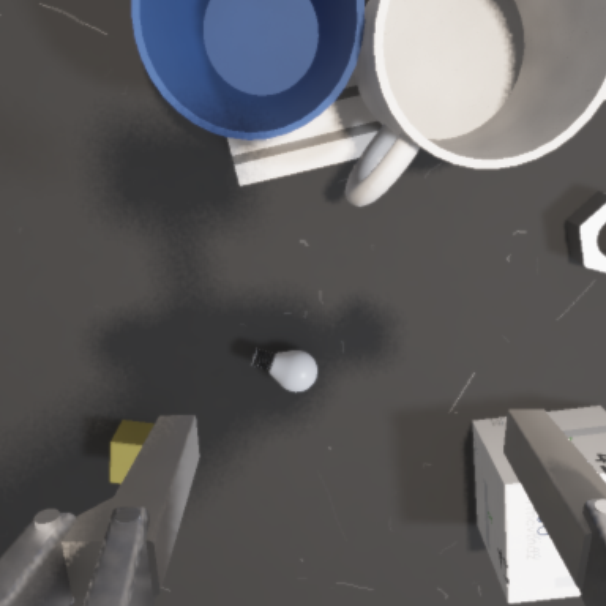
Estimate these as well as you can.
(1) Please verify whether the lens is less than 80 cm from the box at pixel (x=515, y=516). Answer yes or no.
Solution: Yes
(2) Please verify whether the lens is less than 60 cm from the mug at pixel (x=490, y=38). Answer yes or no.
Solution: Yes
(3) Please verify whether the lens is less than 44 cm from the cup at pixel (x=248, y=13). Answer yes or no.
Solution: Yes
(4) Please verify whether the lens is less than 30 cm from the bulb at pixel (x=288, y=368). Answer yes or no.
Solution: No
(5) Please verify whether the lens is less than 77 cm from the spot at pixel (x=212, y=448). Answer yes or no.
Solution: Yes
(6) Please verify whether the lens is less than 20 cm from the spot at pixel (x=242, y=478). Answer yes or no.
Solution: No
